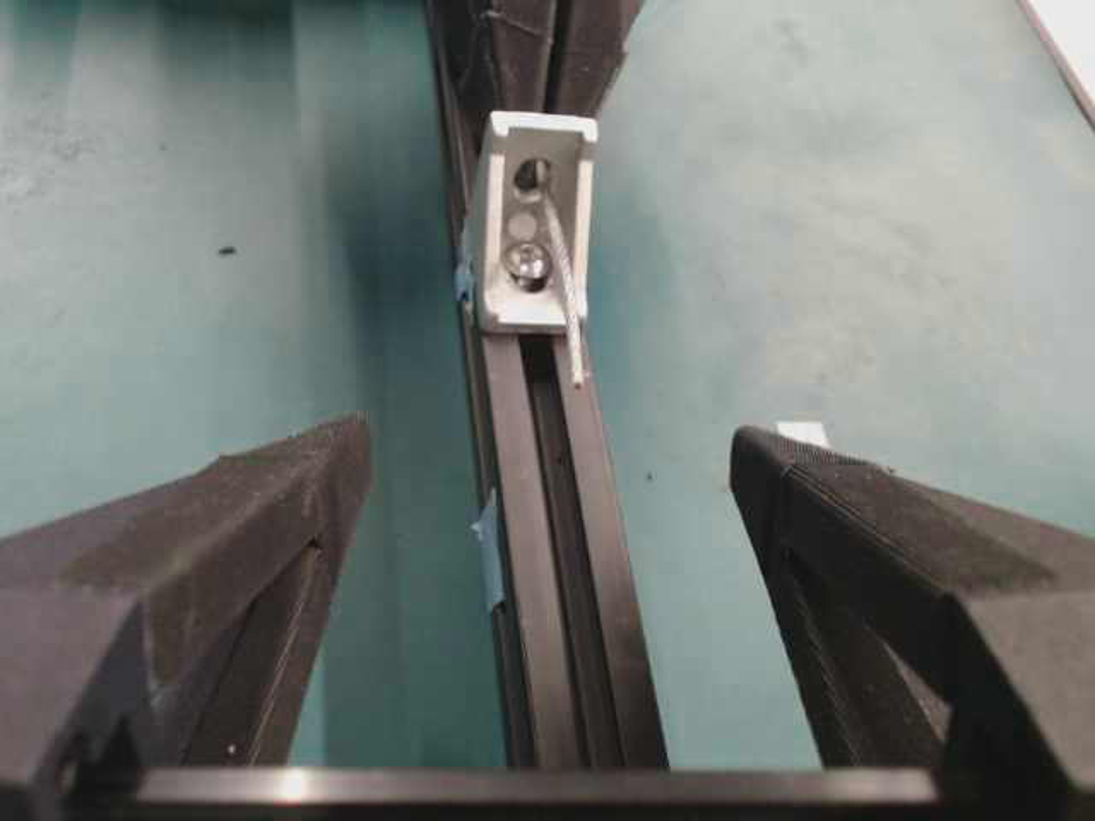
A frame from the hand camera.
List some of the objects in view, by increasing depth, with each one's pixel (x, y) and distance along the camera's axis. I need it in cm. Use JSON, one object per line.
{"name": "black metal rail", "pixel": [577, 683], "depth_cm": 16.2}
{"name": "silver metal bracket", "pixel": [527, 226], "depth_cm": 19.7}
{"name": "metal screw", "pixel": [529, 264], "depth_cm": 19.8}

